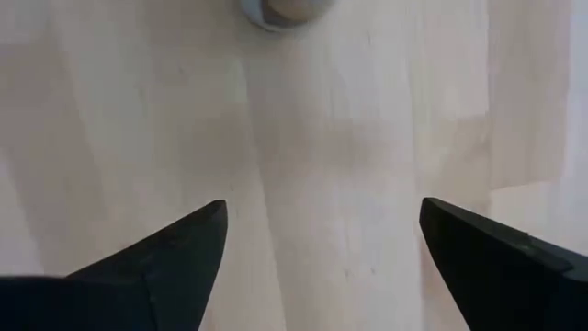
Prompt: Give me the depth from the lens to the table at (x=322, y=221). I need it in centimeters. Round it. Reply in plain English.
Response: Roughly 18 cm.

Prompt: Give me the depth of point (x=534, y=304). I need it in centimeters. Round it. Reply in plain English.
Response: Roughly 6 cm.

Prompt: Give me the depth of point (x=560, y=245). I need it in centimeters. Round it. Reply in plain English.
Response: Roughly 20 cm.

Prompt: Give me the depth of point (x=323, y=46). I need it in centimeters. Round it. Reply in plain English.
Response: Roughly 16 cm.

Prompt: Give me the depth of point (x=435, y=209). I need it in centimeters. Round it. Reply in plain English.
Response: Roughly 10 cm.

